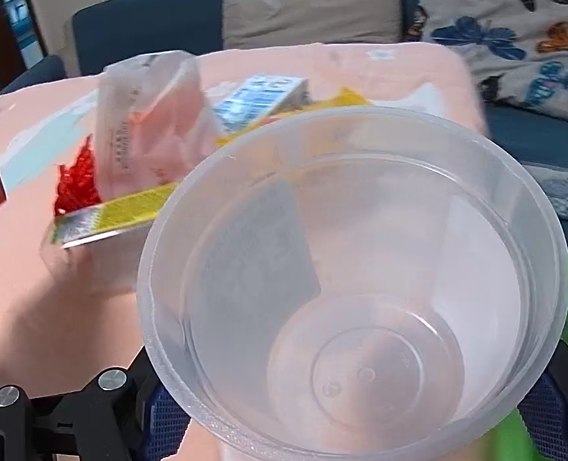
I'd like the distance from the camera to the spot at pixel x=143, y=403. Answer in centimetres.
Roughly 7.8 centimetres.
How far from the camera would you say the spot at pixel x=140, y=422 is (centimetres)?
I'd say 7.5 centimetres.
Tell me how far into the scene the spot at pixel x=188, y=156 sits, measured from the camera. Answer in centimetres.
30.0 centimetres or so.
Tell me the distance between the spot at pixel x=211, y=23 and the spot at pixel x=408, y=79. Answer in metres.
I'd say 1.100 metres.
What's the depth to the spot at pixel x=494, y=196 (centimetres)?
That's 9.0 centimetres.
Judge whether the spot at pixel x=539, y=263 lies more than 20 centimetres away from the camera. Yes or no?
No
